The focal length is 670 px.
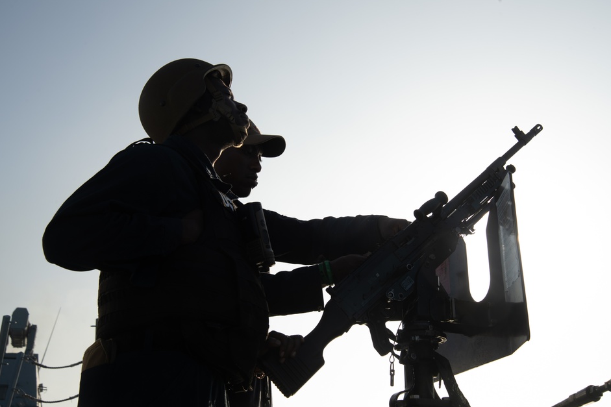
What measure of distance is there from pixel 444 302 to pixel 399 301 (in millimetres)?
317

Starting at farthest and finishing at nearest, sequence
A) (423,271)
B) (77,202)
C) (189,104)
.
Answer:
(423,271), (189,104), (77,202)

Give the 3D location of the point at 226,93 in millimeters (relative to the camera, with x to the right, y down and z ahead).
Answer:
(-442, -613, 3735)

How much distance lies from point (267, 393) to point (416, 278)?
1.23 m

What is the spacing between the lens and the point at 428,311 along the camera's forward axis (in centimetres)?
418

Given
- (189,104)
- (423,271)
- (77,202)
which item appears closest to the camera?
(77,202)

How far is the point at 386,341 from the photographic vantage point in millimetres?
4316

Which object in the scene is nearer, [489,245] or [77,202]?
[77,202]

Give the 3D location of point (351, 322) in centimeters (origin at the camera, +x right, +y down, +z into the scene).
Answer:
(31, 81, 451)

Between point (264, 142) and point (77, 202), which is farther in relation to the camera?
point (264, 142)

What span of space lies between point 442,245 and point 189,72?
211 centimetres

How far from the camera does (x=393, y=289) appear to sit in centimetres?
445

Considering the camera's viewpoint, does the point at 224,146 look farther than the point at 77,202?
Yes

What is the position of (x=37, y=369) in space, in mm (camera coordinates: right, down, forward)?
(-7784, 4825, 19377)

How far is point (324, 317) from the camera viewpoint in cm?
455

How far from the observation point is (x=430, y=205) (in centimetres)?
458

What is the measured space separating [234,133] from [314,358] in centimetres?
160

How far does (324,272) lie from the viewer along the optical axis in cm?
413

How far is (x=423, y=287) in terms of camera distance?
4306mm

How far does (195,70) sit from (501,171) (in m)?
2.54

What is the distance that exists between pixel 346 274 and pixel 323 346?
0.50 meters

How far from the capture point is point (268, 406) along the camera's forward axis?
425 cm

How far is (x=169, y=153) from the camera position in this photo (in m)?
3.20
